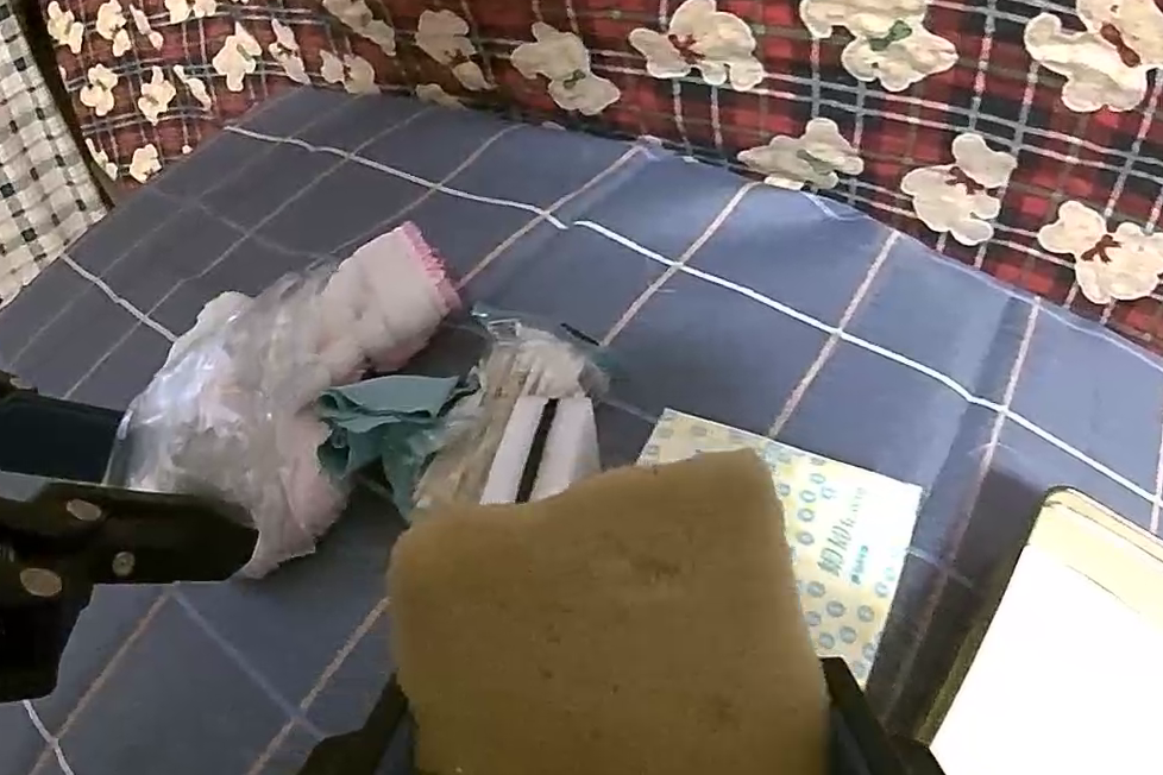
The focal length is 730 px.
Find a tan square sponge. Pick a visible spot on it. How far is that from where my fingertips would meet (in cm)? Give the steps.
Where the fingertips would meet: pixel (625, 681), depth ≈ 12.9 cm
Tan square sponge: pixel (607, 659), depth ≈ 10.1 cm
Ahead = object depth - fingertip depth = 10.1 - 12.9 = -2.8 cm
Right of the fingertips ≈ -0.3 cm
Down from the fingertips ≈ -1.1 cm
Distance = √(ahead² + right² + down²) = √((-2.8)² + (-0.3)² + (-1.1)²) = 3.0 cm
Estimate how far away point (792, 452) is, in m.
0.23
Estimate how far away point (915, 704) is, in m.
0.23
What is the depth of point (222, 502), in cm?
13.6
